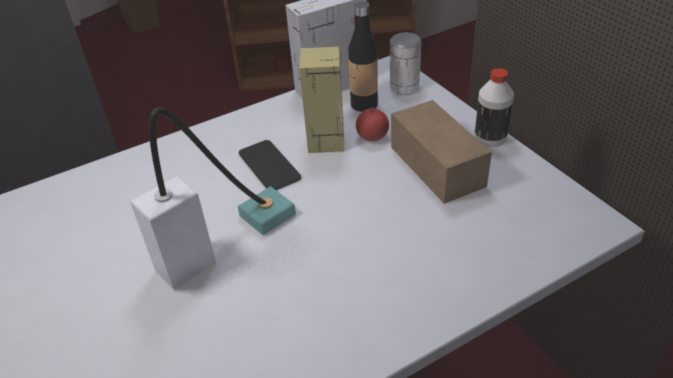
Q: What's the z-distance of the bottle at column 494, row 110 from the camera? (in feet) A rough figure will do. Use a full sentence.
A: The camera is separated from the bottle at column 494, row 110 by 4 feet.
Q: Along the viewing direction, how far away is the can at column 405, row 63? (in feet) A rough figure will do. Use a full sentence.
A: The camera is separated from the can at column 405, row 63 by 4 feet.
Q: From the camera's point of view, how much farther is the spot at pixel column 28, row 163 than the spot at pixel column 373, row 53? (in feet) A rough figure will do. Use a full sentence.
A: The depth gap between the spot at pixel column 373, row 53 and the farther spot at pixel column 28, row 163 is 3 feet.
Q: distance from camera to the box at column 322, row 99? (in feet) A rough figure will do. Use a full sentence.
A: Measured from the camera, the box at column 322, row 99 is 4 feet away.
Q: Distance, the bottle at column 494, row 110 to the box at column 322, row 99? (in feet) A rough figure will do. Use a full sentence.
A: The actual distance between the bottle at column 494, row 110 and the box at column 322, row 99 is close to 1 foot.
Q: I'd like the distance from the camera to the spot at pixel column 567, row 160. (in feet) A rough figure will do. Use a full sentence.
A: Looking through the camera, the spot at pixel column 567, row 160 is about 5 feet away.
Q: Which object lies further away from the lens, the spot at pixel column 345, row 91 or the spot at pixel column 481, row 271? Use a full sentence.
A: Of the pair the spot at pixel column 345, row 91 and the spot at pixel column 481, row 271, the one farther out is the spot at pixel column 345, row 91.
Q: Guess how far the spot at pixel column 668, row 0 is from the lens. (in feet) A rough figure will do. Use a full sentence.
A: Along the camera's viewing axis, the spot at pixel column 668, row 0 is 4 feet out.
